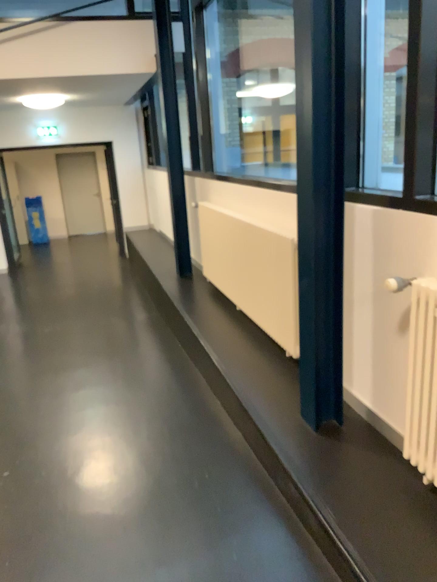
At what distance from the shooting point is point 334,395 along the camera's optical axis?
2445 millimetres

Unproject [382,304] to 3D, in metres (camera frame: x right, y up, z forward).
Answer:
(0.73, -0.09, 2.17)

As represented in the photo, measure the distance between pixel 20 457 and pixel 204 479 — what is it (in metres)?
1.13

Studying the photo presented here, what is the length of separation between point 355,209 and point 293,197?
604mm

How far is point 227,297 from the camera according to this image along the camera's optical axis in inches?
171

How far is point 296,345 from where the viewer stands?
2.68 meters

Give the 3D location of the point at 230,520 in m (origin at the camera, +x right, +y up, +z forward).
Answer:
(0.05, -1.01, 2.10)

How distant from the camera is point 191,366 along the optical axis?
3.96 metres

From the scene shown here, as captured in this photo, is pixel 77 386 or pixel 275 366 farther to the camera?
pixel 77 386

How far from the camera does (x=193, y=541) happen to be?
2.00 meters

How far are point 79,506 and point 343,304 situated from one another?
159cm

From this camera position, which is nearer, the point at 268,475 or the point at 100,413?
the point at 268,475

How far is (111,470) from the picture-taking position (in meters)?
2.56

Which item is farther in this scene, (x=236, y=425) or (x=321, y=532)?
(x=236, y=425)

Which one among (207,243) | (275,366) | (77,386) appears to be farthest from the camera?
(207,243)

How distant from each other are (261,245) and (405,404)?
5.19 feet

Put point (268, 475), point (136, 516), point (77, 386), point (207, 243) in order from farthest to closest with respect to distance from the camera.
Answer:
point (207, 243) → point (77, 386) → point (268, 475) → point (136, 516)

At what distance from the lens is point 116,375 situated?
154 inches

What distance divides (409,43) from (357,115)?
2.03ft

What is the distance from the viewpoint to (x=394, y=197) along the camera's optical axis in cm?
207

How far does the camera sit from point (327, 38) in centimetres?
195

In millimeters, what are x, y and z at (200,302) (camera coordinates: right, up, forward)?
(-155, -160, 4398)

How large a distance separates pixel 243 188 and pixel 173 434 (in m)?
1.93
